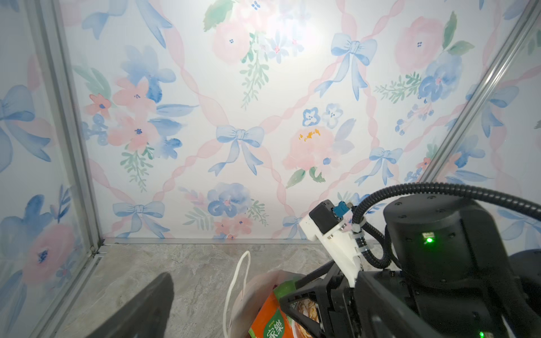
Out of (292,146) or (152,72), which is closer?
(152,72)

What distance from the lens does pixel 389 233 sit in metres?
0.186

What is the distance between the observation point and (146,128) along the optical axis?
0.502m

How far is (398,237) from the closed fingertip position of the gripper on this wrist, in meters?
0.143

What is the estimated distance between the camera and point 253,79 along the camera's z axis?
514 mm

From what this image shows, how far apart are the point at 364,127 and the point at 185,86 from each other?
57.5 centimetres

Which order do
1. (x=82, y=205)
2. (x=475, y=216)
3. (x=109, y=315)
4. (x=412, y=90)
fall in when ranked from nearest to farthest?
(x=475, y=216) → (x=109, y=315) → (x=82, y=205) → (x=412, y=90)

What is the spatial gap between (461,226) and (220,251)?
0.623 m

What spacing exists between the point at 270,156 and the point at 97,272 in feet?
1.860

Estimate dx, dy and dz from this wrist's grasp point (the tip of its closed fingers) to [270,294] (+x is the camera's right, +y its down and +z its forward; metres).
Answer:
(0.008, 0.125, 0.199)

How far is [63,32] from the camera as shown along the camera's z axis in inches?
15.27

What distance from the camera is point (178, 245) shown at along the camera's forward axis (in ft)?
2.068

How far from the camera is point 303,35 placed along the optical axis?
49.2cm

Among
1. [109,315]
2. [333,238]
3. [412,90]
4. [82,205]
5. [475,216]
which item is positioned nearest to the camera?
[475,216]

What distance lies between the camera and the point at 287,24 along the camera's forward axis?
47.4 centimetres

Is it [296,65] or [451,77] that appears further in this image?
[451,77]

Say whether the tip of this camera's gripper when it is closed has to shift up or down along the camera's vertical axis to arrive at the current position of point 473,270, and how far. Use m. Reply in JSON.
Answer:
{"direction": "down", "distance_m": 0.022}

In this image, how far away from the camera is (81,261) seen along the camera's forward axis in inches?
21.64

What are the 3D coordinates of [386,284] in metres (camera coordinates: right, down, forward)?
(0.128, 0.110, 0.200)

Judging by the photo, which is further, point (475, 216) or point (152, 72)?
point (152, 72)

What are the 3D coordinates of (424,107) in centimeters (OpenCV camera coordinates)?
(55.8, -21.8, 66.4)

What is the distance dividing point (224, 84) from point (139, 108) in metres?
0.222

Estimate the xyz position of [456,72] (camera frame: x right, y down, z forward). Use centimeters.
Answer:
(63.4, -31.5, 62.7)

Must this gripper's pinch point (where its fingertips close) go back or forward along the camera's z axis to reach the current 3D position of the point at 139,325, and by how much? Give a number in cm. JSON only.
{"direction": "back", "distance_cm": 2.4}

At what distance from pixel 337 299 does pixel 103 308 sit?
0.544 metres

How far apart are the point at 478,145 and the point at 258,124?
78.9cm

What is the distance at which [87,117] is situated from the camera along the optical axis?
0.461 m
